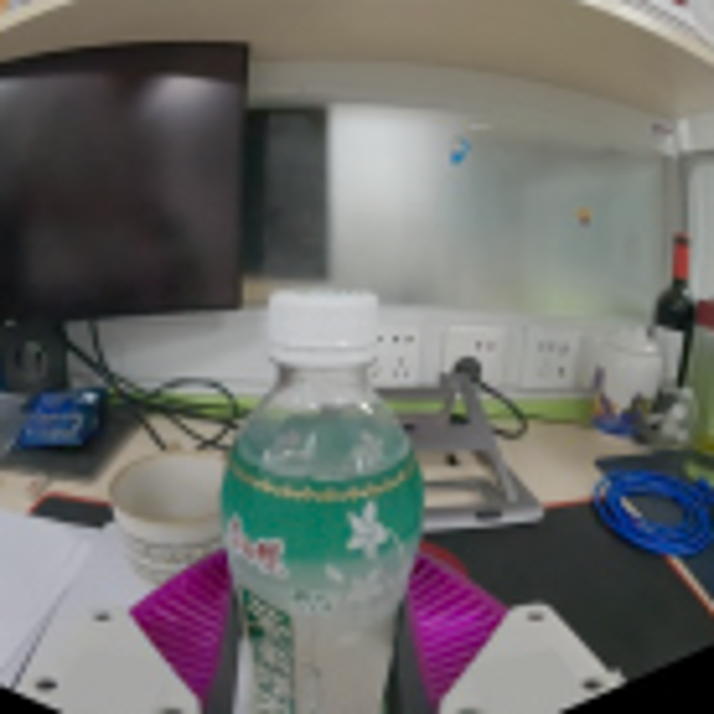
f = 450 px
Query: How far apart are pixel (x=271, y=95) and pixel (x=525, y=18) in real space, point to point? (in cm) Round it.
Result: ~32 centimeters.
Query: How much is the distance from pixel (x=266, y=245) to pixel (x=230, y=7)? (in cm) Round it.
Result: ~30 centimeters.
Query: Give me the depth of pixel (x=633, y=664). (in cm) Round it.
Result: ~20 centimeters.
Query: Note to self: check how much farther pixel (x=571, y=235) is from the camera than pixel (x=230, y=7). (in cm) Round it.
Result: ~25 centimeters.
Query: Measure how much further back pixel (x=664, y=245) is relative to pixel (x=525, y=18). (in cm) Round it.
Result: ~26 centimeters.
